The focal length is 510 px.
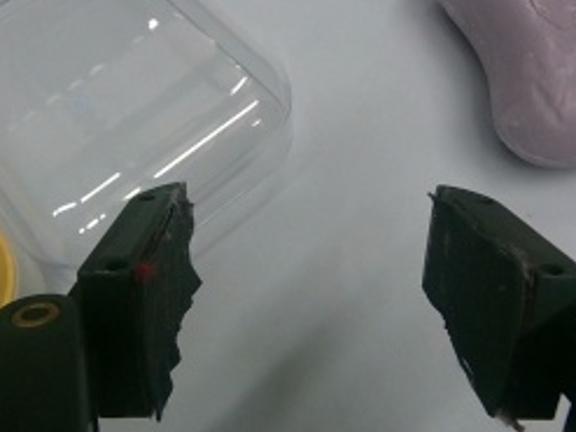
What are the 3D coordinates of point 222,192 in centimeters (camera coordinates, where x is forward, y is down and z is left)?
(16.6, -0.8, 2.2)

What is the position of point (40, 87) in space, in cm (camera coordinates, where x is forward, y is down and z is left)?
(18.1, -4.7, 9.1)

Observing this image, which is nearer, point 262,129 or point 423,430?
point 423,430

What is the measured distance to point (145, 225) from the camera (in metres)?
0.086

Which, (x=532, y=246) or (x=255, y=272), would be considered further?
(x=255, y=272)

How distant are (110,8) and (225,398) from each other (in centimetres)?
15.3

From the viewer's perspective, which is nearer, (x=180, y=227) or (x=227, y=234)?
(x=180, y=227)

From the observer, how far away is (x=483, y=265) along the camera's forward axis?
83 millimetres

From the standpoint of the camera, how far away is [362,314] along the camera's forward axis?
15.1 centimetres

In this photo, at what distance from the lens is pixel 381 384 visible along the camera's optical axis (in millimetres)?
144

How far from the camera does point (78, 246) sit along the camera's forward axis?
15.8 cm

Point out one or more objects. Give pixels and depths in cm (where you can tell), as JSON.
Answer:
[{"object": "mauve soap bar", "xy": [553, 45], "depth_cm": 15.0}, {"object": "clear plastic lid", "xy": [96, 92]}]

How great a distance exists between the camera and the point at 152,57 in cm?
18.7

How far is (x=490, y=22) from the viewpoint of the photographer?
16.3 centimetres

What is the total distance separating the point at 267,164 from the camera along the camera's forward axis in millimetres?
170

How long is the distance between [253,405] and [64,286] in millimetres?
68

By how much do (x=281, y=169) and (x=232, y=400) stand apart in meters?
0.074
